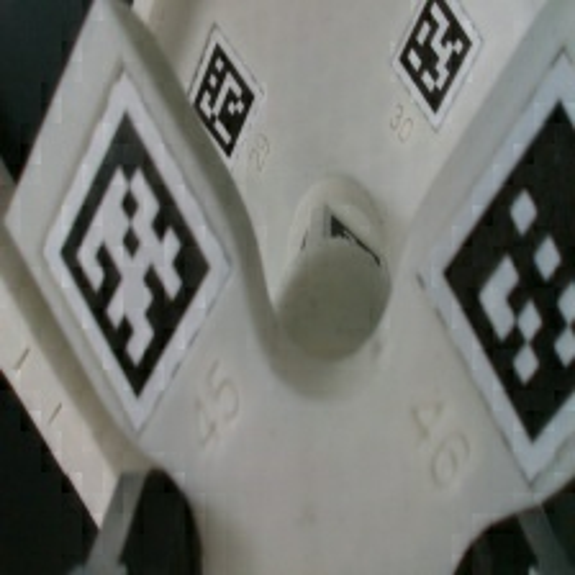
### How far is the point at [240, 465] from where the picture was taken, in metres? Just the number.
0.072

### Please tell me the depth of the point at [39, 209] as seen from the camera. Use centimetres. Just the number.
6.9

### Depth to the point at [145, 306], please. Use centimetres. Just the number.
6.9

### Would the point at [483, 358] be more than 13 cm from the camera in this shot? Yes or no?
No.

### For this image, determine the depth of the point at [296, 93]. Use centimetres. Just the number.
17.4

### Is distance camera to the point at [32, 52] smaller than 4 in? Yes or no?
No.

